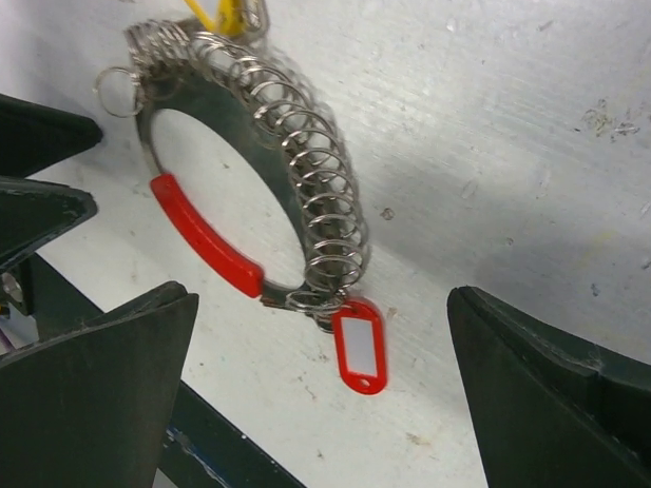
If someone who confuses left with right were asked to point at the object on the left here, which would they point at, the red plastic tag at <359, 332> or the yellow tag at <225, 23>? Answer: the red plastic tag
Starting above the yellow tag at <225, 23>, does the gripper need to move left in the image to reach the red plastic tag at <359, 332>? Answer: no
